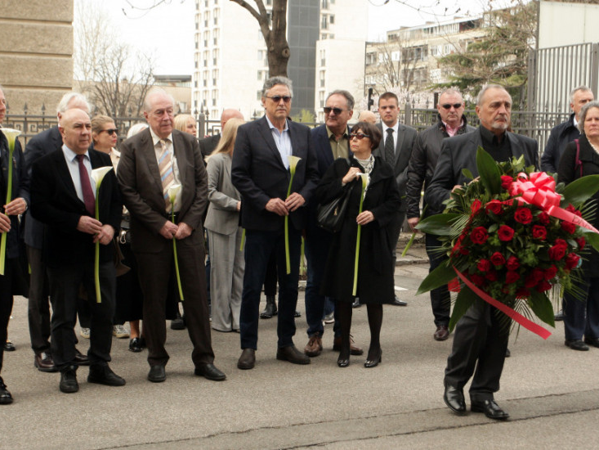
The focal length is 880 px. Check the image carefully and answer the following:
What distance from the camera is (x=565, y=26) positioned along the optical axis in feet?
62.2

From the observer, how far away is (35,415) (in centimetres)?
571

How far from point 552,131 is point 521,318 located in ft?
12.7

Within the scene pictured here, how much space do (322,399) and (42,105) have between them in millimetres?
8177

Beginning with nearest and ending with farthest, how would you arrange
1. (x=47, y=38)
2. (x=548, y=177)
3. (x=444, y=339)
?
(x=548, y=177)
(x=444, y=339)
(x=47, y=38)

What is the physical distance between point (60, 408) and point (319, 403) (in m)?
1.74

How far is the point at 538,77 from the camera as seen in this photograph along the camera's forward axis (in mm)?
17417

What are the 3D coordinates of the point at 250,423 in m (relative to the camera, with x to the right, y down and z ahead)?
(-0.31, 1.25, 5.54)

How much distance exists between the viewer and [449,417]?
5.64m

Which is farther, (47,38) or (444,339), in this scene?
(47,38)

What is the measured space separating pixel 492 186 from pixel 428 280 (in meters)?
0.72

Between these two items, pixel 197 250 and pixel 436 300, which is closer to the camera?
pixel 197 250

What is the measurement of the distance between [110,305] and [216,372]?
0.94 m

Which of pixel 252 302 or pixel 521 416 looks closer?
pixel 521 416

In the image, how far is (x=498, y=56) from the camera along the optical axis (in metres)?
39.4

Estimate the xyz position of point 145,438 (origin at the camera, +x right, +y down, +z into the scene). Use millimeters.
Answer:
(-916, 1270, 5236)

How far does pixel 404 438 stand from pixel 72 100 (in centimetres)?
386

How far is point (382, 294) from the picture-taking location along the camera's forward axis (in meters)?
7.02

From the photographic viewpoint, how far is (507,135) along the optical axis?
7.12 meters

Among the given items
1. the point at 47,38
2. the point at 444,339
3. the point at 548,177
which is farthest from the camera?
the point at 47,38

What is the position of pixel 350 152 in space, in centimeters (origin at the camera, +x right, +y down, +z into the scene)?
(44, -63, 766)

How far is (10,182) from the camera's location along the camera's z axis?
602cm

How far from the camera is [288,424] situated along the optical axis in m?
5.53
